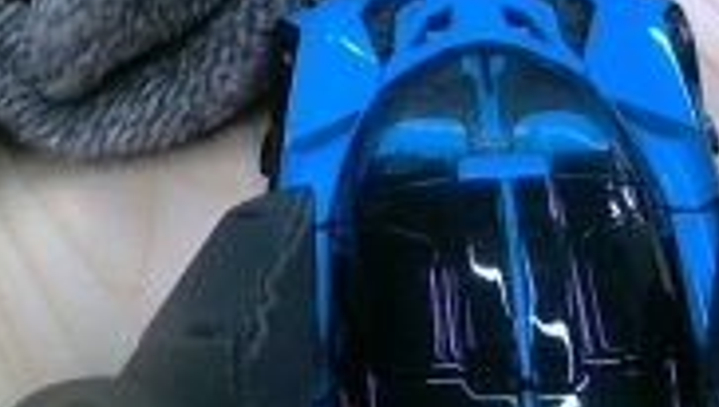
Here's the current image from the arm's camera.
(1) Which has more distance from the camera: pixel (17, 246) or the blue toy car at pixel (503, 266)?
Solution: Pixel (17, 246), it's more distant.
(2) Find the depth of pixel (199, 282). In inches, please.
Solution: The camera is 3.0 in from pixel (199, 282).
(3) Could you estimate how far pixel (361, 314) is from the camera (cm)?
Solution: It's 8.9 cm away.
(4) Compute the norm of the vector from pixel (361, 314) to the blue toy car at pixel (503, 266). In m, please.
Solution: Roughly 0.019 m in a straight line.
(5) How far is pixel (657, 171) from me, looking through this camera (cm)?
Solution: 10.6 cm, roughly.
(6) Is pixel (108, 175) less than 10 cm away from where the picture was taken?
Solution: No.
